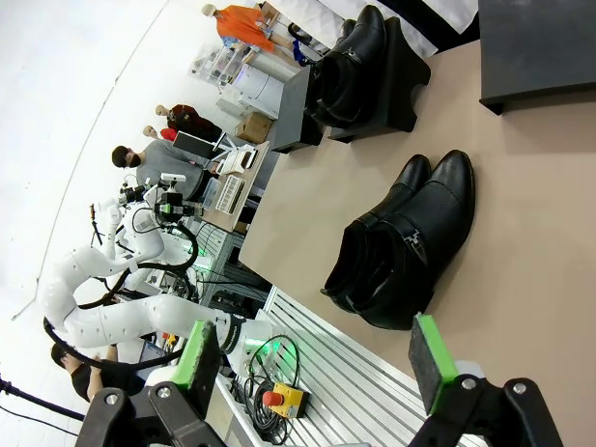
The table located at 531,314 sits 1.0ft from the camera.
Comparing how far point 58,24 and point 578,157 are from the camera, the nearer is point 578,157.
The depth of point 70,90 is 12.7ft.
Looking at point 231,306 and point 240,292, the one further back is point 231,306.
